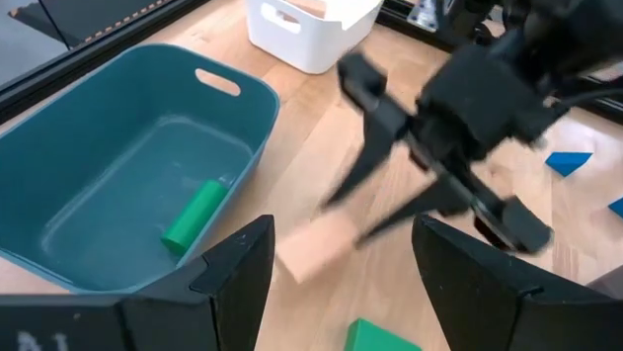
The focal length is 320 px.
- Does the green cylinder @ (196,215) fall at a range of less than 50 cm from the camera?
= yes
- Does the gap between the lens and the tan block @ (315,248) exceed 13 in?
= no
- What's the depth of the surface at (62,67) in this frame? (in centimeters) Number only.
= 32.9
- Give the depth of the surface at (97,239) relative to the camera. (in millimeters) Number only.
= 252
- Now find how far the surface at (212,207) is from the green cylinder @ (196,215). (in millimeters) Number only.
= 14
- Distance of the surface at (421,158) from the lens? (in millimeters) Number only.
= 234
